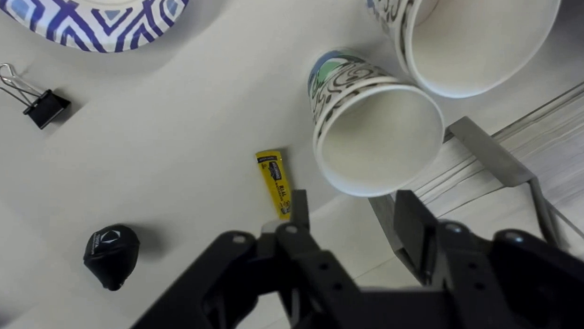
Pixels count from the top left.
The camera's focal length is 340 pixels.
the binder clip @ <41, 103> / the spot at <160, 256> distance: 230 millimeters
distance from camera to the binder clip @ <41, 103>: 298 millimeters
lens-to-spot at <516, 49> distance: 216 millimeters
